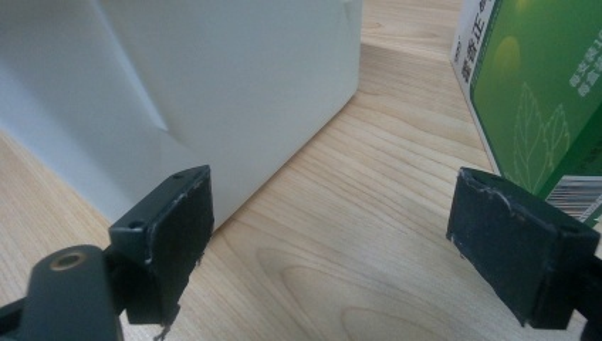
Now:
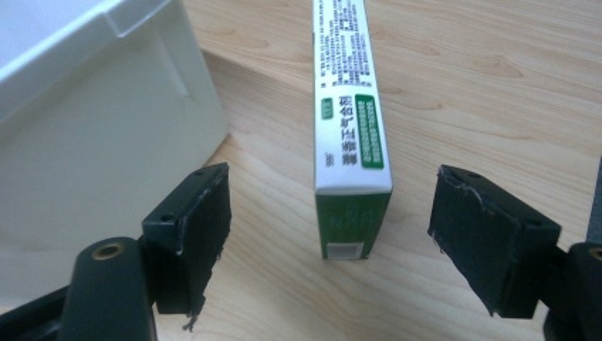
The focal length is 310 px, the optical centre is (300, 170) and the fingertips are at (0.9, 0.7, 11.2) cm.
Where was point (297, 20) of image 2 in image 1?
[410, 7]
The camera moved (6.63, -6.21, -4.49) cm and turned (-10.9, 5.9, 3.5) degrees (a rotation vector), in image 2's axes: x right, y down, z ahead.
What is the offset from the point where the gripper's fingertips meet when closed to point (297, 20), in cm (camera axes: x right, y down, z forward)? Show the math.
Same point in image 1: (410, 7)
Lens distortion: small
Corrected for the turn = (410, 7) rotated by (10.9, -5.9, -3.5) degrees = (374, -77)
Shift in y = -77 − 20 = -97 px
Pixels from centre = -77 − 170 = -247 px
Depth = (focal length × move down − pixels from centre × move ahead) / shift = (310 × (-6.21) − (-247) × (-4.49)) / (-97) = (-1925.1 − 1109.03) / (-97) = -3034.13 / (-97) = 31.3 cm
Right of the camera = (x − centre x) × depth / focal length = (297 − 300) × 31.3 / 310 = -0.3 cm
Down from the camera = (y − centre y) × depth / focal length = (20 − 170) × 31.3 / 310 = -15.1 cm
Offset = (right, down, depth) − fingertips = (-0.3, -15.1, 31.3) − (0.9, 0.7, 11.2) = (-1.2, -15.8, 20.1) cm
Is that point where the fingertips would close? no
